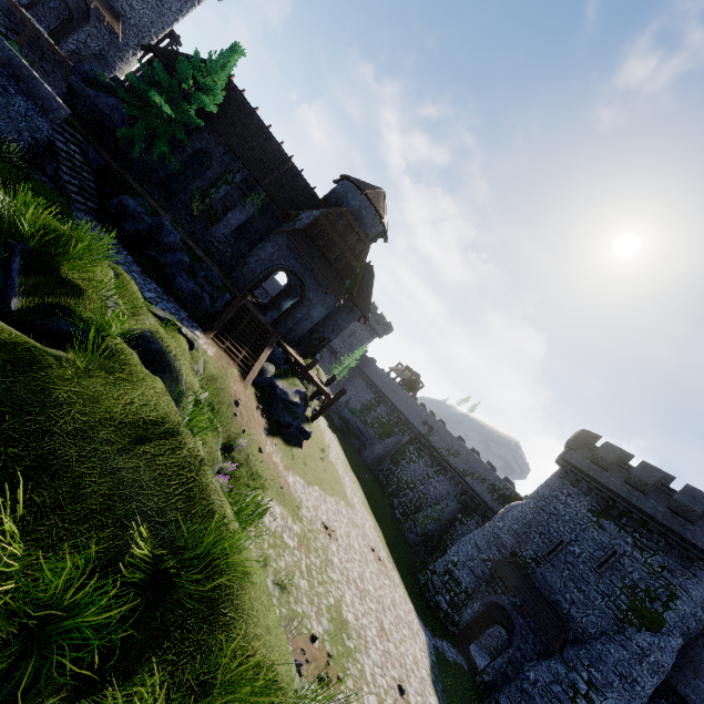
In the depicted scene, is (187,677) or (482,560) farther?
(482,560)

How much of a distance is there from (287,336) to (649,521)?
24.9 meters

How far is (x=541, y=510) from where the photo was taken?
25571 mm

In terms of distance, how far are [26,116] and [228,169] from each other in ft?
38.1

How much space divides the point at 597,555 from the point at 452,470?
15.8 m

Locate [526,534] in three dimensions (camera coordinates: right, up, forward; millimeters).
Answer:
(12199, -12833, 25008)

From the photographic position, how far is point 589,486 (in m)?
24.4

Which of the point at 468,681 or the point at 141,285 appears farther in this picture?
the point at 468,681

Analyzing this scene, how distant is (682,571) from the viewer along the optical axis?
18817 millimetres

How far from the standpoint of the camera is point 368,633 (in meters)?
14.0

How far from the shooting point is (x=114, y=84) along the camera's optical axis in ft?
59.9

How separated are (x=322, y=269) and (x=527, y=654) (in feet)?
85.3

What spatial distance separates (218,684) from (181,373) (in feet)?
20.5

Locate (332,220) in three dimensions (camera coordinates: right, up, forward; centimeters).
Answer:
(-138, 889, 2382)

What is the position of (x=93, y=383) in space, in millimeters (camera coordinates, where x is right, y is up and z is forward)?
(-3266, -387, 4468)

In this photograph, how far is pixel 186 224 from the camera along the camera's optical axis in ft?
78.6

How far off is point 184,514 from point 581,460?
29.1 metres

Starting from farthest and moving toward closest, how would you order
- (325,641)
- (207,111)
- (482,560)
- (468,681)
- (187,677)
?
(482,560), (207,111), (468,681), (325,641), (187,677)

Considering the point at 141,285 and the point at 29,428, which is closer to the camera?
the point at 29,428

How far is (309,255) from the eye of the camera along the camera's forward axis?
2340cm

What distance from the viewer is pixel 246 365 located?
1958 cm

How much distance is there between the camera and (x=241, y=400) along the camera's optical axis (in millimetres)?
16584

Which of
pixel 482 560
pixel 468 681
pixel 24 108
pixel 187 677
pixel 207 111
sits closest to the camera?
pixel 187 677
